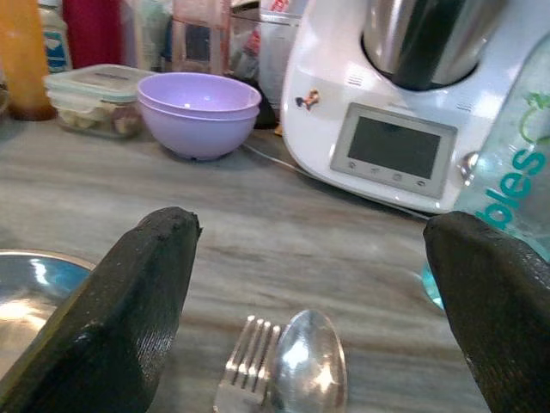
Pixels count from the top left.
**the fork at column 245, row 366 further from lens than point column 409, row 173
Yes or no?**
No

**point column 345, row 207 further from lens than point column 369, row 385
Yes or no?**
Yes

**point column 151, row 231 further from lens than point column 328, row 119
Yes or no?**
No

**point column 242, row 194 further from lens than point column 16, row 293
Yes or no?**
Yes

**Length of the straight line joining point column 16, row 293 and the fork at column 245, row 366 in centimeters? Roughly is fine. Tell me briefly.**
Roughly 13 cm in a straight line.

